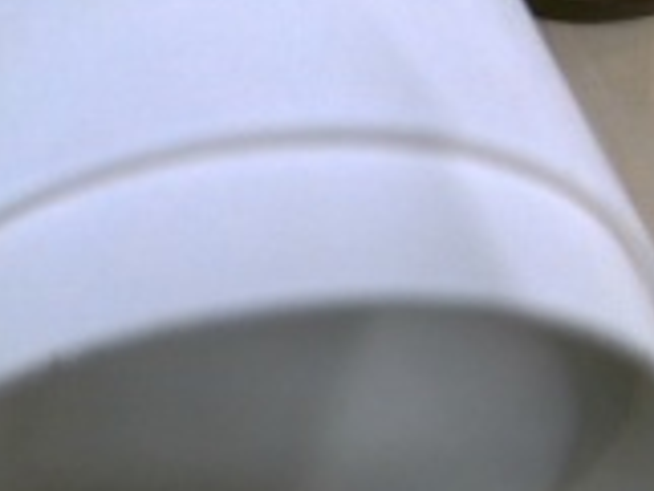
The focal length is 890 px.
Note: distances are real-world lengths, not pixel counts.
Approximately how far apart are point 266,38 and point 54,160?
18 millimetres

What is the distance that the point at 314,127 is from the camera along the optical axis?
0.064 meters

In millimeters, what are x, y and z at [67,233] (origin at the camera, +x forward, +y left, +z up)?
(59, 18, 1)

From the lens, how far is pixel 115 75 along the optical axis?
6.4 cm

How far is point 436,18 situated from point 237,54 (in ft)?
0.060

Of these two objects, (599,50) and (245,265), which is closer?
(245,265)

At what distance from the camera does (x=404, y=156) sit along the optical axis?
0.065 m

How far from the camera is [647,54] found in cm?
25.6

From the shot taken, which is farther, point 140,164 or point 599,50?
point 599,50

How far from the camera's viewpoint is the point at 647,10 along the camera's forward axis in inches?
10.00

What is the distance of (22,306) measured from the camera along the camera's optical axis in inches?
2.25

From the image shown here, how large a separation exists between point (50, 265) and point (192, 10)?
2.3cm

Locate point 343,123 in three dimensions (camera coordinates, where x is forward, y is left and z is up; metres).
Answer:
(0.064, -0.001, 0.009)

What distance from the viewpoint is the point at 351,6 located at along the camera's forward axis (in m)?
0.071

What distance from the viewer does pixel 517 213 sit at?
6.8 centimetres

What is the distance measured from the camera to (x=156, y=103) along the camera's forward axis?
0.063 metres

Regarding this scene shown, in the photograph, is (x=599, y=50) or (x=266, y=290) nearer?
(x=266, y=290)

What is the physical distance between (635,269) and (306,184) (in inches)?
1.18

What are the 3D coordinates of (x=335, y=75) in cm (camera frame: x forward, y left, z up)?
(6.6, 0.0, 1.3)
